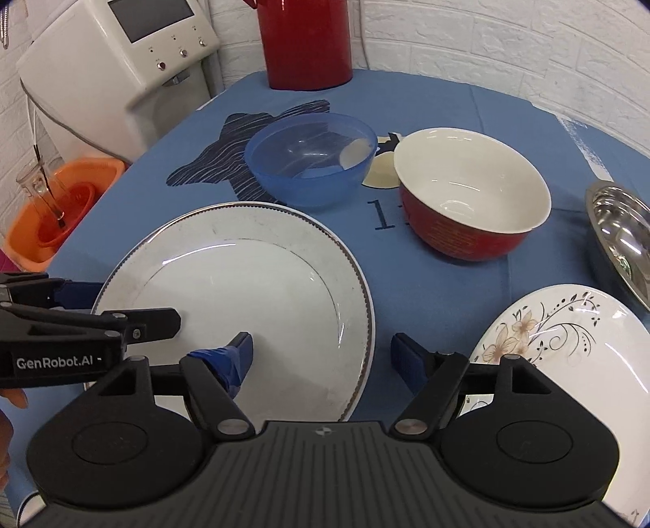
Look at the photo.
* **camera range to the spot at pixel (x=382, y=506):** 3.7 cm
* **sensor-to-spot at pixel (x=228, y=147) distance:** 30.9 cm
* **the spot at pixel (x=248, y=16) / the spot at pixel (x=312, y=285) distance:** 55.1 cm
* **sensor-to-spot at pixel (x=163, y=274) distance:** 17.4 cm
